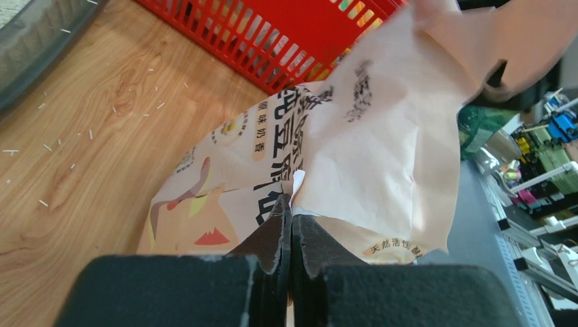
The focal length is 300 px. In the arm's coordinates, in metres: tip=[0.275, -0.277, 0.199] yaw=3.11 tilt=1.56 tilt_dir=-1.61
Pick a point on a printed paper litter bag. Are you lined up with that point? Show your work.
Printed paper litter bag: pixel (358, 129)
Where the gripper would land if it went straight down: (291, 200)
Offset right in the picture: about 0.015 m
Offset up in the picture: about 0.024 m
Picture right, in the arm's axes = (cos(yaw), sin(yaw)) = (cos(3.11), sin(3.11)) = (-1.000, 0.032)
Picture up, in the arm's axes = (-sin(yaw), cos(yaw)) = (-0.032, -1.000)
Move = offset right * picture right + offset up * picture up = 0.015 * (-1.000, 0.032) + 0.024 * (-0.032, -1.000) = (-0.016, -0.024) m
Goal = tip + move = (0.275, -0.277) + (-0.016, -0.024) = (0.259, -0.301) m
Distance to move = sqrt((-0.016)^2 + (-0.024)^2) = 0.029 m
Lined up (within 0.02 m)? 0.029 >= 0.02, so no
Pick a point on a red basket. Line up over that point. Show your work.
Red basket: pixel (279, 39)
Where the gripper would land if it went straight down: (291, 200)
Offset right in the picture: about 0.027 m (measured in the arm's xy plane; from this camera angle, the point appears left of the landing spot)
Offset up in the picture: about 0.324 m
Picture right, in the arm's axes = (cos(yaw), sin(yaw)) = (cos(3.11), sin(3.11)) = (-1.000, 0.032)
Picture up, in the arm's axes = (-sin(yaw), cos(yaw)) = (-0.032, -1.000)
Move = offset right * picture right + offset up * picture up = 0.027 * (-1.000, 0.032) + 0.324 * (-0.032, -1.000) = (-0.037, -0.323) m
Goal = tip + move = (0.275, -0.277) + (-0.037, -0.323) = (0.238, -0.600) m
Distance to move = sqrt((-0.037)^2 + (-0.323)^2) = 0.325 m
Lined up before moving (within 0.02 m)? 0.325 >= 0.02, so no
